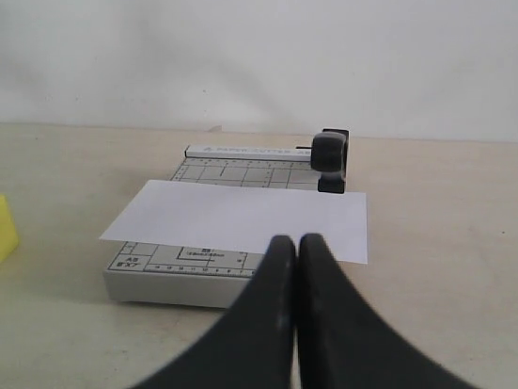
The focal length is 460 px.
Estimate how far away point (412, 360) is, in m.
0.067
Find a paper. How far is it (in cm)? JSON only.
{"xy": [176, 214], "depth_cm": 45.9}
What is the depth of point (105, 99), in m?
0.722
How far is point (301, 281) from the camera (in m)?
0.096
